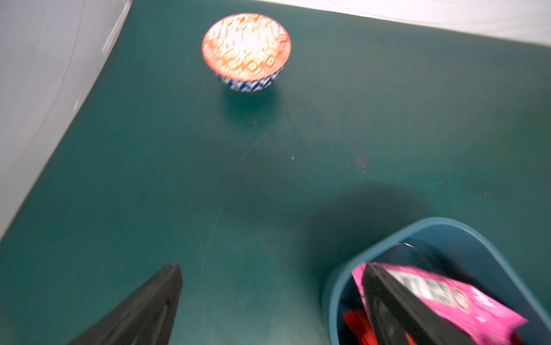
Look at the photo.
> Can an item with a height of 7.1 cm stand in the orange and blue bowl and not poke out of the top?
No.
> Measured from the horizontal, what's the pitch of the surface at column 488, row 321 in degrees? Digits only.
17
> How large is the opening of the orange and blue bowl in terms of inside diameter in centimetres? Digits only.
10.9
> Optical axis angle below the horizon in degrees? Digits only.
68
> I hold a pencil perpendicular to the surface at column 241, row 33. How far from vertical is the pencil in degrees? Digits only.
60
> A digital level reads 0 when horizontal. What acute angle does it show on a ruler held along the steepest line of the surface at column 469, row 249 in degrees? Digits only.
85
